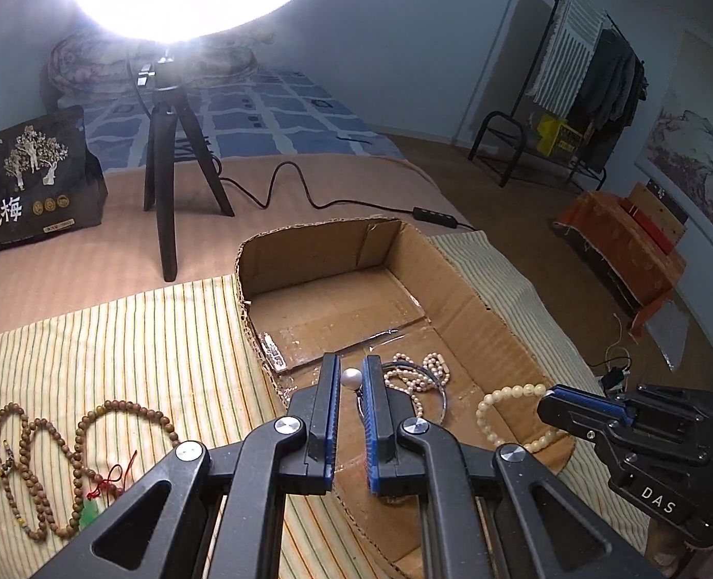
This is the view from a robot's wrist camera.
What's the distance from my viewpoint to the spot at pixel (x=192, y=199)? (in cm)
35.7 cm
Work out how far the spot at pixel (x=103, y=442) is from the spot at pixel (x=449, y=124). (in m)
2.240 m
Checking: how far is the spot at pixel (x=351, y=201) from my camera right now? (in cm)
43.2 cm
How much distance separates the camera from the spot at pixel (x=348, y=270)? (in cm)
31.8 cm
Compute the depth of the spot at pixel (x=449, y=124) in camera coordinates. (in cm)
185.6 cm
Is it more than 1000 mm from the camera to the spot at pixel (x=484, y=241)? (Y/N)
N
